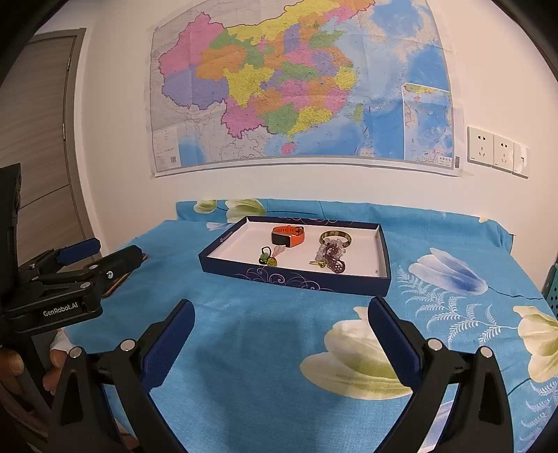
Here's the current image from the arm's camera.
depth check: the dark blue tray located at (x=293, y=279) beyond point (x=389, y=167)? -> No.
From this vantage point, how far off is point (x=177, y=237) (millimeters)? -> 490 millimeters.
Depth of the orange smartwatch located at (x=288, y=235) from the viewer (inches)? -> 15.5 inches.
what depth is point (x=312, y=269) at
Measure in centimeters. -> 33.5 centimeters.
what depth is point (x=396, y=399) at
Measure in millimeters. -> 132 millimeters.
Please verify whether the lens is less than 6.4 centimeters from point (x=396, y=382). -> No.
